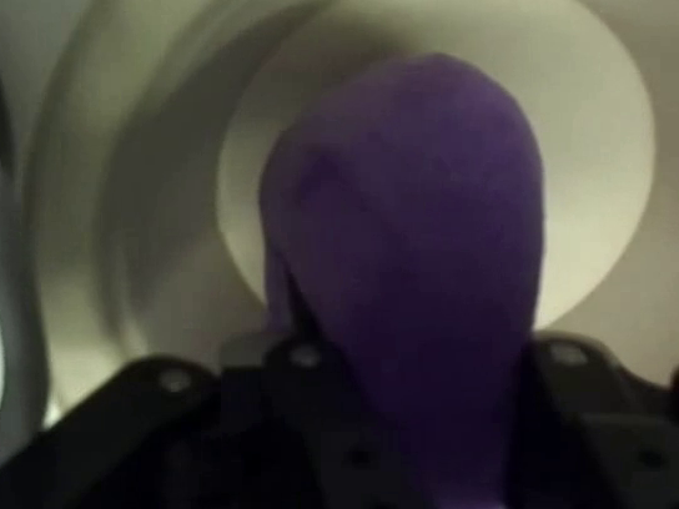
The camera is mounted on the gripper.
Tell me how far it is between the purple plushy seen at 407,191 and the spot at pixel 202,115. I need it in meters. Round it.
0.05
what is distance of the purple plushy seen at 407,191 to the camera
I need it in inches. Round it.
5
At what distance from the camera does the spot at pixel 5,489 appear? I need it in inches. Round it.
4
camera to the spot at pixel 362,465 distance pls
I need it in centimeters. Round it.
10
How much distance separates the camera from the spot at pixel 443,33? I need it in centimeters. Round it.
17
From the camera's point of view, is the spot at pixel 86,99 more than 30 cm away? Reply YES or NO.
NO
